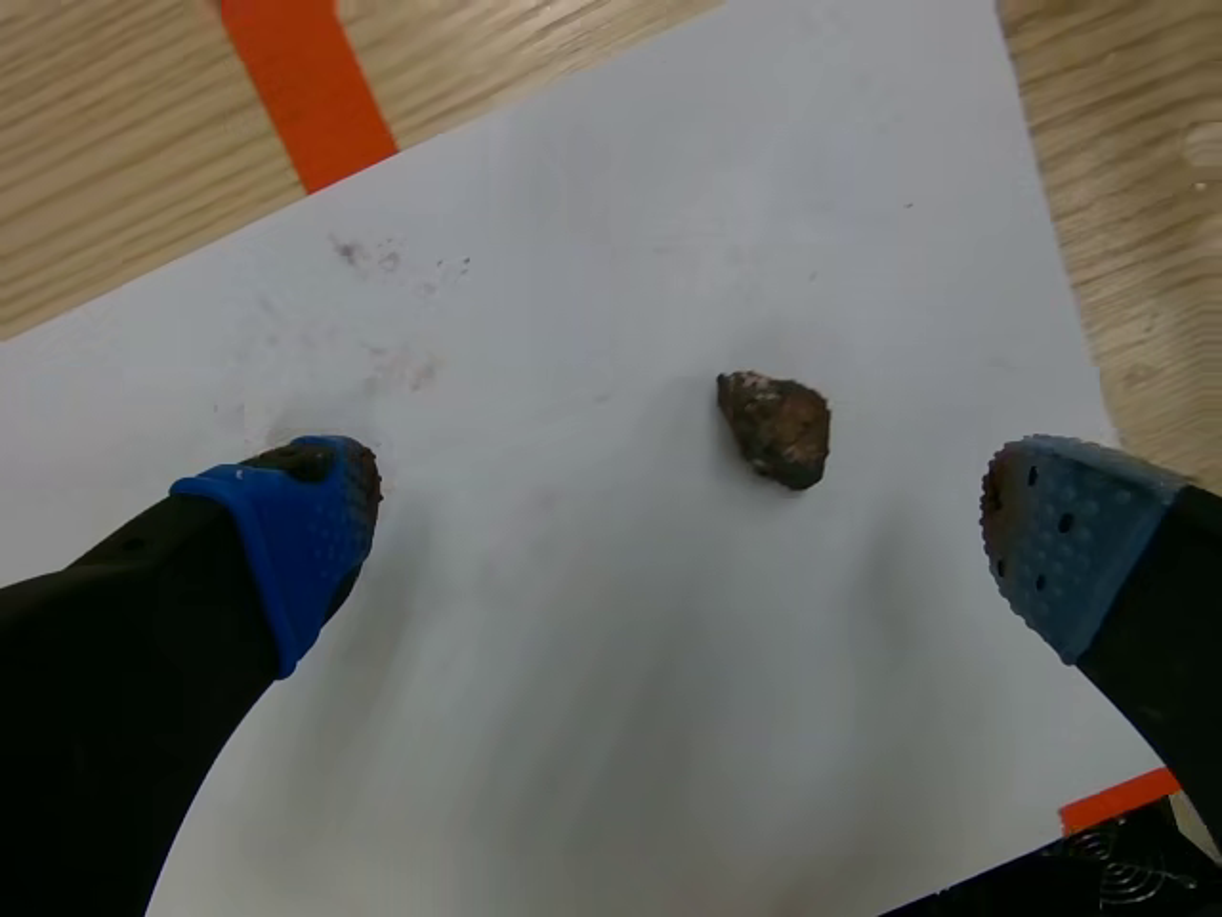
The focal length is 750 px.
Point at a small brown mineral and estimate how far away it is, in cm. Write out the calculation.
Location: (774, 426)
Endpoints: (769, 481), (775, 378)
Apparent size = √((775 − 769)² + (481 − 378)²) = 103 px
Actual size ≈ 2.1 cm
Distance from the camera = focal length × actual size / apparent size = 750 × 2.1 / 103 = 15.3 cm
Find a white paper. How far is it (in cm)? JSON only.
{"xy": [575, 633], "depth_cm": 16.7}
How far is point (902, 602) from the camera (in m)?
0.170
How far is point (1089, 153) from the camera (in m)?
0.150
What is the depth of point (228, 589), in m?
0.082
